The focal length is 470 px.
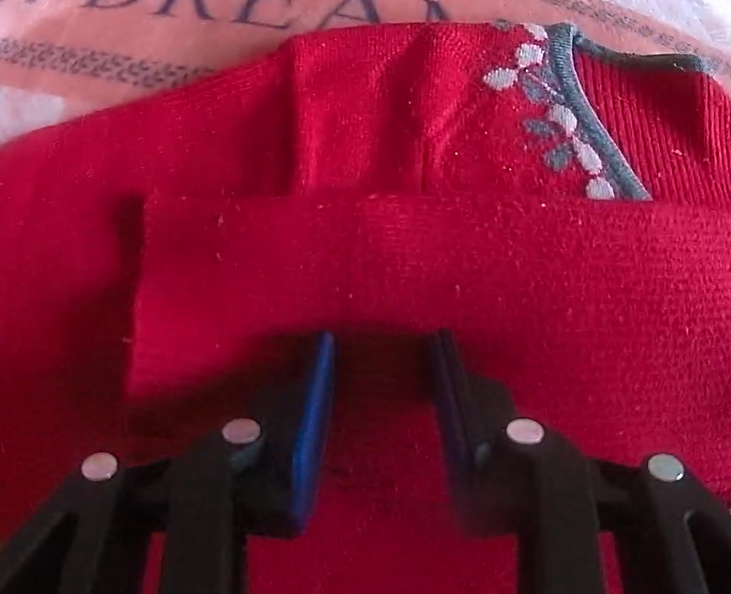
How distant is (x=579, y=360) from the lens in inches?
4.67

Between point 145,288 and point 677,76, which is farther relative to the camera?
point 677,76

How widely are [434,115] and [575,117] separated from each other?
2.16 inches

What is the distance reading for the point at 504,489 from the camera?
0.246ft

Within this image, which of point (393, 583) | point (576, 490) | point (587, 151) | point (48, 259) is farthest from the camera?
point (587, 151)

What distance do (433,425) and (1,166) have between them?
170 millimetres

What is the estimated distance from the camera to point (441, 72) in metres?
0.151

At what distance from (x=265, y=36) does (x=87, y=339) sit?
12.9 cm

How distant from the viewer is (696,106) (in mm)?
153

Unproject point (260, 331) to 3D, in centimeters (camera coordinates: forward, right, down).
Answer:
(12.0, -2.7, 0.9)

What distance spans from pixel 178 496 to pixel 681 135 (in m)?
0.207

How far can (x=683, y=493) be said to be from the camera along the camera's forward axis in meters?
0.063

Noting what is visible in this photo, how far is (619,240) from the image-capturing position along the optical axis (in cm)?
12.7

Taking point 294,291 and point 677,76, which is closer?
point 294,291

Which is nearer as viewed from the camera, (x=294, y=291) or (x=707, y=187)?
(x=294, y=291)

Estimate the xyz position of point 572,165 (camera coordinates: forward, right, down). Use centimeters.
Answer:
(14.5, 7.0, -4.3)

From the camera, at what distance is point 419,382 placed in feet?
0.384

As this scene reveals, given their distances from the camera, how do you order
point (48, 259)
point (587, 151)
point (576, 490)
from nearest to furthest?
point (576, 490), point (48, 259), point (587, 151)

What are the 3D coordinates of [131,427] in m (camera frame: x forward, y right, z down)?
(0.111, -0.062, 0.036)

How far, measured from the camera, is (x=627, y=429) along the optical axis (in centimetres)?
11.4

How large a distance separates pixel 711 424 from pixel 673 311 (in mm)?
38

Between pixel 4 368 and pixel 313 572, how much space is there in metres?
0.105

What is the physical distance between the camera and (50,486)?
10.3cm
